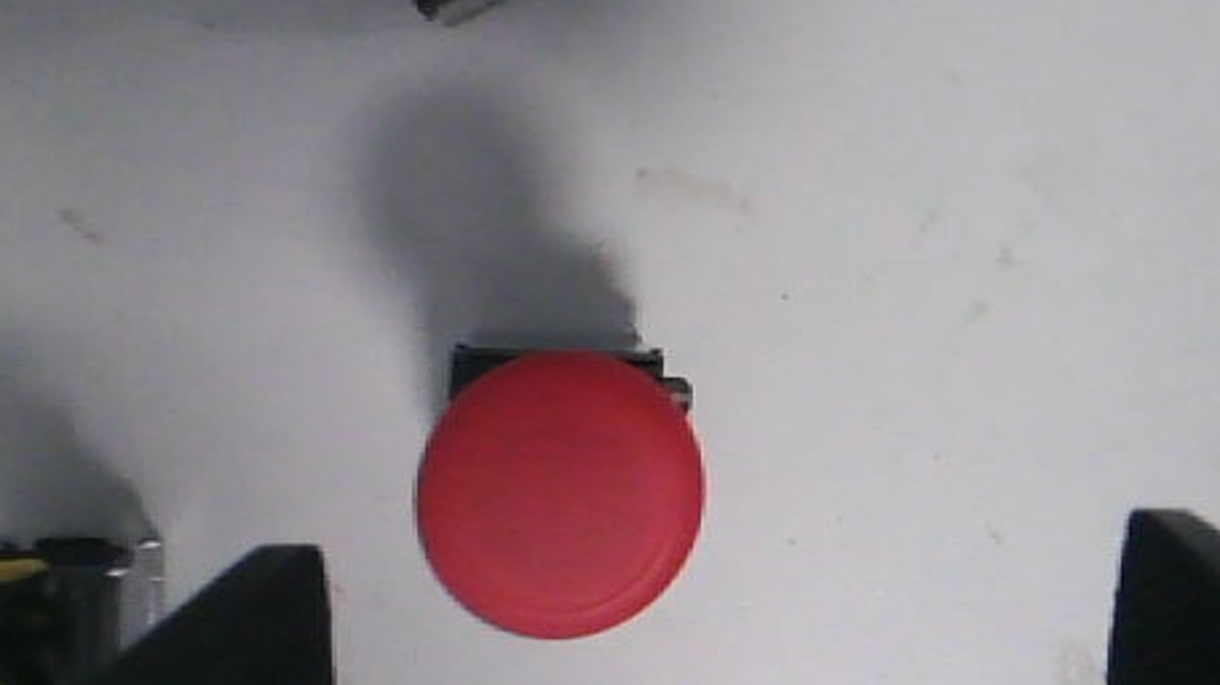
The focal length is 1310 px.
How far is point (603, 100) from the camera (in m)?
0.255
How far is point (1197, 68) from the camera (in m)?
0.272
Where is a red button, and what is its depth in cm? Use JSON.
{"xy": [560, 491], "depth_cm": 17.3}
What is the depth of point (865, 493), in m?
0.264
